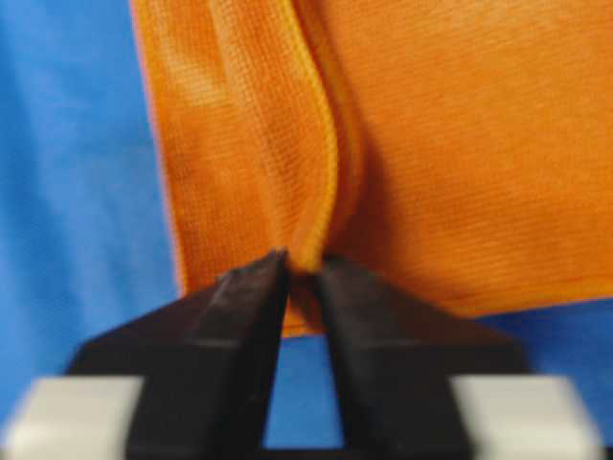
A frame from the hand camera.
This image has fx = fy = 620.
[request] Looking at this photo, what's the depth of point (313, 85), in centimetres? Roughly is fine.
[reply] 17 centimetres.
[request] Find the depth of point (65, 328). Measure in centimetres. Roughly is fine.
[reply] 19 centimetres.
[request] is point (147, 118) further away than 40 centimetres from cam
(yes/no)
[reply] No.
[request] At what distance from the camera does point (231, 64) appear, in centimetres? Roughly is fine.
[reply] 18 centimetres.
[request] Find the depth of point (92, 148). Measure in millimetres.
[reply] 194 millimetres.
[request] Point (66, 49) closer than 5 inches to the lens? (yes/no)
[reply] No.
